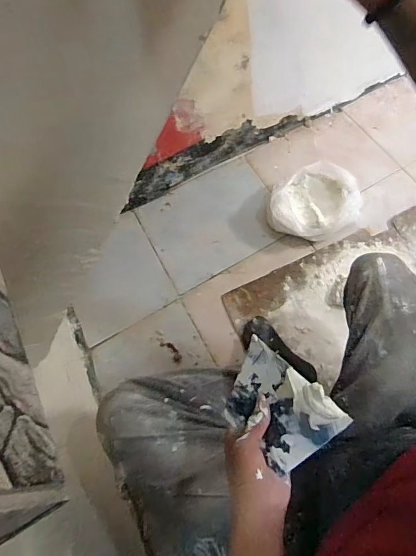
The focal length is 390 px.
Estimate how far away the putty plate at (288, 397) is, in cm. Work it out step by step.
Endpoints: (251, 336), (343, 431)
Real size ≈ 14.9 cm
Apparent size = √((343 - 251)² + (431 - 336)²) = 132 px
Depth = focal length · real size / apparent size = 390 · 14.9 / 132 = 44.0 cm
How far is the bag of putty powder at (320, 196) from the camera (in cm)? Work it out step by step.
Endpoints: (268, 202), (363, 202)
Real size ≈ 28.2 cm
Apparent size = 363 - 268 = 95 px
Depth = focal length · real size / apparent size = 390 · 28.2 / 95 = 115.8 cm
